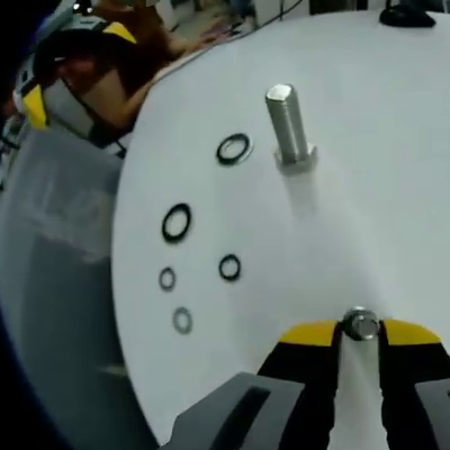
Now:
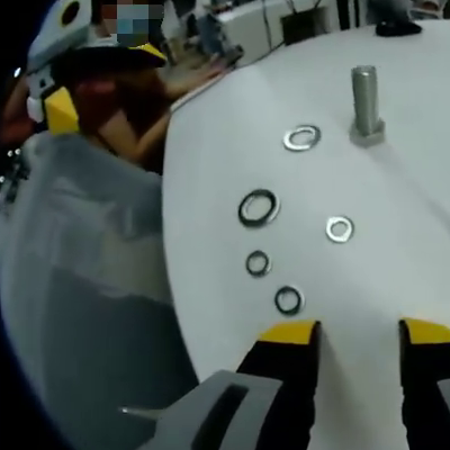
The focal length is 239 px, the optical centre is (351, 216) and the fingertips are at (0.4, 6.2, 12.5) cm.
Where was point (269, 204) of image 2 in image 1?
[185, 221]
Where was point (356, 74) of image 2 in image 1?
[271, 100]
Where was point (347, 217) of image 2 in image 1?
[239, 254]
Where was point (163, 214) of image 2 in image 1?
[117, 203]
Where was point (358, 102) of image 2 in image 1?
[278, 129]
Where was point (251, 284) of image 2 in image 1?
[160, 296]
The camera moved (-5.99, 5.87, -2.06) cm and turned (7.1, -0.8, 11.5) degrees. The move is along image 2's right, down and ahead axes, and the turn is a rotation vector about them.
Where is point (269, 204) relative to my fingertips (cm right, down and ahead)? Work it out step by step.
Match in image 1: (185, 221)
Lens distortion: too large to triangulate
Depth ≈ 17.8 cm
Right of the camera ≈ -6.4 cm
Down from the camera ≈ -0.9 cm
From the fingertips = (right, down, depth) - fingertips = (-6.4, -0.9, 17.8) - (0.4, 6.2, 12.5) = (-6.8, -7.1, 5.3) cm
Would the fingertips close on that exact spot? no
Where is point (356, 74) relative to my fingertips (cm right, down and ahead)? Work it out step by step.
Match in image 1: (271, 100)
Lens distortion: too large to triangulate
Depth ≈ 15.1 cm
Right of the camera ≈ 0.3 cm
Down from the camera ≈ -10.2 cm
From the fingertips = (right, down, depth) - fingertips = (0.3, -10.2, 15.1) - (0.4, 6.2, 12.5) = (-0.1, -16.4, 2.6) cm
Would the fingertips close on that exact spot? no
